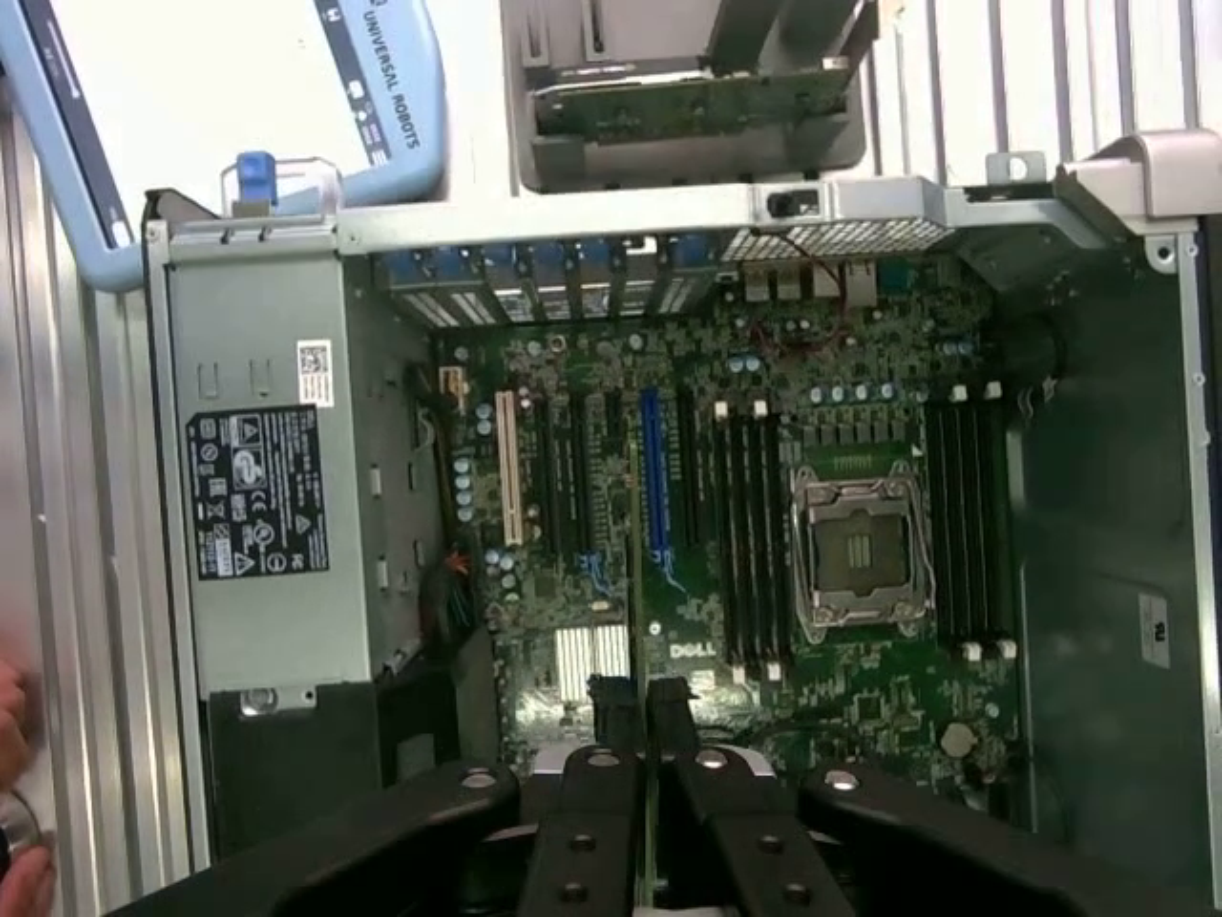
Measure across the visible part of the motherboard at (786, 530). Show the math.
True span ~ 30.7 cm
Opposite edges: (473, 553), (998, 516)
Span in pixels = sqrt((998 - 473)**2 + (553 - 516)**2) = 526 px
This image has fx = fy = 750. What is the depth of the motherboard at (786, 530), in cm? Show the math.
Depth = focal length * true span / span in pixels = 750 * 30.7 / 526 = 43.8 cm
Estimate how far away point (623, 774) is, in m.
0.104
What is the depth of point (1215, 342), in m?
0.289
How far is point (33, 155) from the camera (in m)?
0.444
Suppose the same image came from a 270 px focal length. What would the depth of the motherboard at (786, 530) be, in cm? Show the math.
Depth = focal length * true span / span in pixels = 270 * 30.7 / 526 = 15.8 cm
